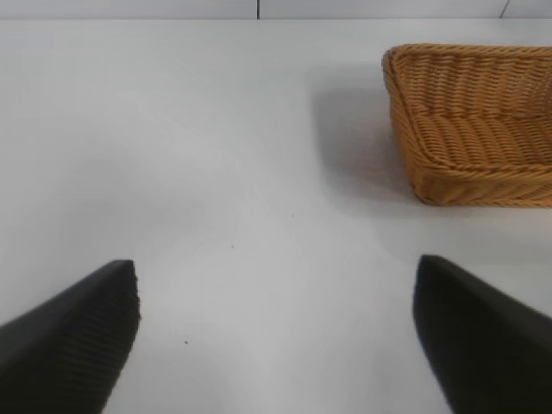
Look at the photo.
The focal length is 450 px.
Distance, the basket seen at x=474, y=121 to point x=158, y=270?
Close to 399 millimeters.

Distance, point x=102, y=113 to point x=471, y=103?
Close to 439 millimeters.

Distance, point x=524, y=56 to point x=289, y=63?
Close to 282 millimeters.

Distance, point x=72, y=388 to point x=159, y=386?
Close to 272 millimeters.

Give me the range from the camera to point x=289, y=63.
Roughly 606 millimeters.

